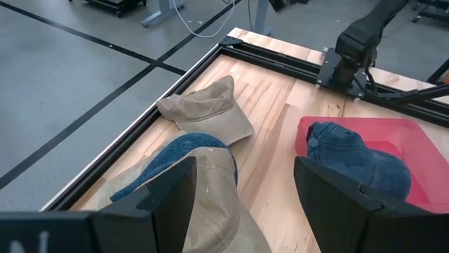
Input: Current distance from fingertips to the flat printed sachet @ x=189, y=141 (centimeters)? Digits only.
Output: Not in view
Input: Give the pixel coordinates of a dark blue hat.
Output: x=358, y=158
